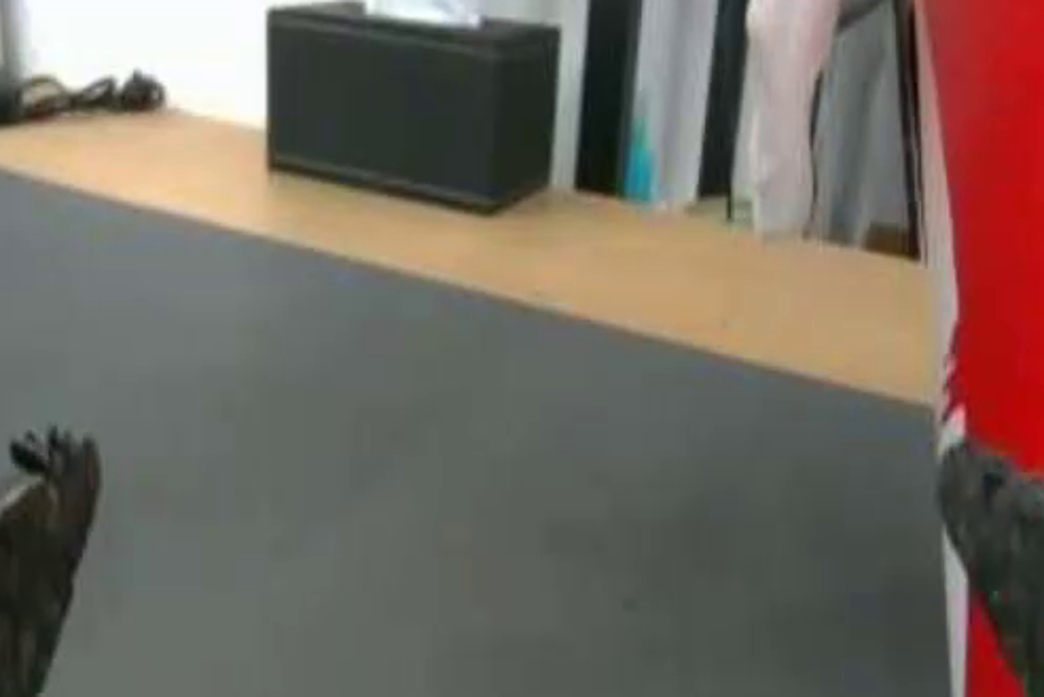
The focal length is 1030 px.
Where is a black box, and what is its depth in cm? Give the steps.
Location: (420, 109)
Edge pixels: (269, 88), (552, 123)
Apparent span = √((552 − 269)² + (123 − 88)²) = 285 px
True span ≈ 22.3 cm
Depth = focal length × true span ÷ apparent span = 1030 × 22.3 ÷ 285 = 80.6 cm
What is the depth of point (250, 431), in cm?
45.8
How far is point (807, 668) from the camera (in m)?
0.336
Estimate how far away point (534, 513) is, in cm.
41.1
